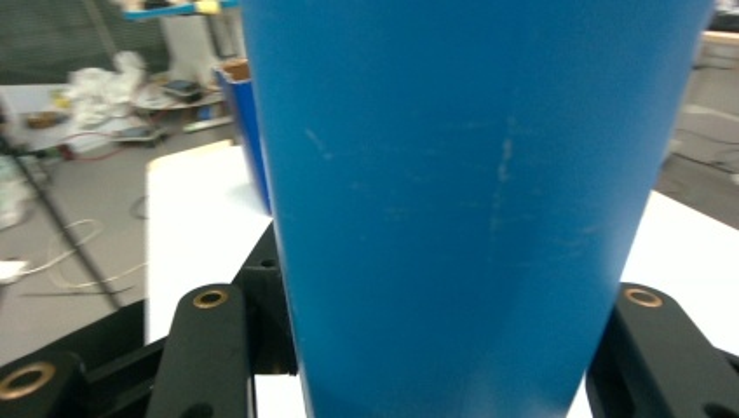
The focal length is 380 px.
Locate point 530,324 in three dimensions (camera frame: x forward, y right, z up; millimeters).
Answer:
(55, 24, -17)

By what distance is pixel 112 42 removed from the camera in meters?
2.57

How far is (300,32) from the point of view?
0.04m

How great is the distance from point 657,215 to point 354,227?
0.49 metres

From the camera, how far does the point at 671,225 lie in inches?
15.73

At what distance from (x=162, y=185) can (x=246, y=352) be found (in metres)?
0.58

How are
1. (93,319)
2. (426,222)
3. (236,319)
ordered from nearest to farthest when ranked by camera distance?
(426,222)
(236,319)
(93,319)

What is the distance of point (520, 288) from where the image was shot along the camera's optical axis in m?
0.05

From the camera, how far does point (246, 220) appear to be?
1.541 feet

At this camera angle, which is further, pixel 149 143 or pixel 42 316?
pixel 149 143

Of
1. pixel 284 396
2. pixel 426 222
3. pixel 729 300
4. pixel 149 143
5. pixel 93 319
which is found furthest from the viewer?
pixel 149 143

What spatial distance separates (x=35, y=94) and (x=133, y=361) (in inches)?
127.76

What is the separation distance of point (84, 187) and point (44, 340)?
1.04m

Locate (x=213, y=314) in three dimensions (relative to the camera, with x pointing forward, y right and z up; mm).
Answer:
(71, -29, -20)

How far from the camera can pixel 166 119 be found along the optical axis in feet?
8.08

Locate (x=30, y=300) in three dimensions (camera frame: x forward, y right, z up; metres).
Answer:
(1.294, -1.163, -0.312)

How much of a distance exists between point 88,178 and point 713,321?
2462 millimetres

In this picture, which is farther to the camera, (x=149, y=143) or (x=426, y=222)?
(x=149, y=143)

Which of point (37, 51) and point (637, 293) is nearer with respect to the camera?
point (637, 293)

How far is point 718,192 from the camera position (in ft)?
4.70

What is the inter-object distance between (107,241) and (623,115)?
1.87 m

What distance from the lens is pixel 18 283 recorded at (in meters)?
1.37

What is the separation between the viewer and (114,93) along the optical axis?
2.36 metres
